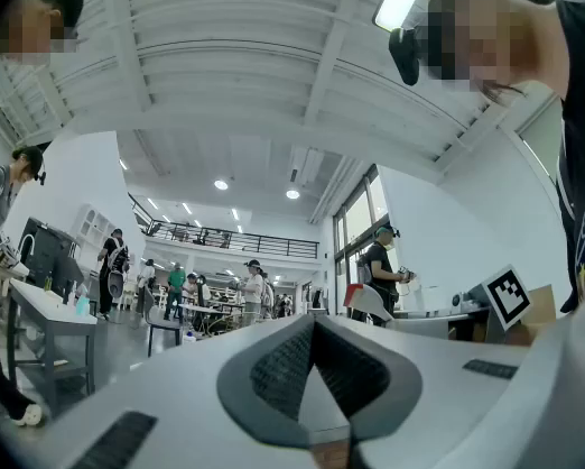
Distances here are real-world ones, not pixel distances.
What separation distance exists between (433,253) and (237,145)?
6.15 metres

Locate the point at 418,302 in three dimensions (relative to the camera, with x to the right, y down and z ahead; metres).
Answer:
(1.776, 1.000, 1.938)

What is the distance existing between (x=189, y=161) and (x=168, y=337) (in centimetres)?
608.2

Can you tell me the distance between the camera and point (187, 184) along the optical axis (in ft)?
22.12

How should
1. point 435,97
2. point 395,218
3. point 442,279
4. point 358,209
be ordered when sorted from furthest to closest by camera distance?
point 358,209, point 395,218, point 442,279, point 435,97

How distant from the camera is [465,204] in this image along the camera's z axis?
1384 mm

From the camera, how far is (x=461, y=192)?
144.2 cm

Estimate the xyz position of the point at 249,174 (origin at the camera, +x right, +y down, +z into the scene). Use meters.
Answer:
(-1.751, -2.381, 6.456)

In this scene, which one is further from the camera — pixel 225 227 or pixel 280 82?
pixel 225 227

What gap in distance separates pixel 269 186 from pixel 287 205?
3.699ft

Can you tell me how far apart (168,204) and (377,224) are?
864.9 cm

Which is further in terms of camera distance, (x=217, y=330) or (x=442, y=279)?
(x=217, y=330)

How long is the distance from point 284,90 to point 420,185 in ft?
7.69

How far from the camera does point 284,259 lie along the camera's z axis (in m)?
6.54

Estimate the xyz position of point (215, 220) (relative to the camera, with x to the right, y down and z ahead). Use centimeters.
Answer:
(-384.8, -67.9, 813.8)

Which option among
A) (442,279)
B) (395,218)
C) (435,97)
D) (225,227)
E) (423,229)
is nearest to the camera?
(435,97)

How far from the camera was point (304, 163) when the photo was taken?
16.937 feet

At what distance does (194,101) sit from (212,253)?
5533mm

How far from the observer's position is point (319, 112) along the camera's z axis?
58.60 inches

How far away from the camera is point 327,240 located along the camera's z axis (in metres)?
6.32

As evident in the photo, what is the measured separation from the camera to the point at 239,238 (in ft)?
22.57

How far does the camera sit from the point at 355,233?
4.76 meters

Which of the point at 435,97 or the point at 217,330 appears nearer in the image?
the point at 435,97
